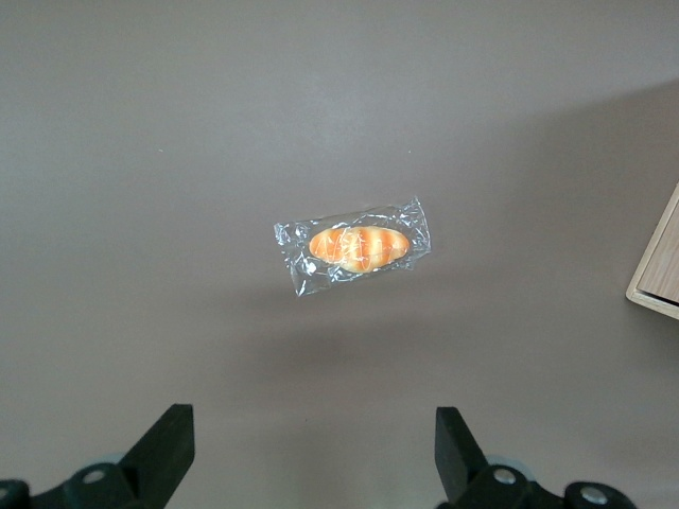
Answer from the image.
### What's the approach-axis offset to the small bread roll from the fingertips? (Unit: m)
The small bread roll is 0.379 m ahead.

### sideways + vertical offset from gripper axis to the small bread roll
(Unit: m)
The offset is 0.037 m to the right and 0.010 m up.

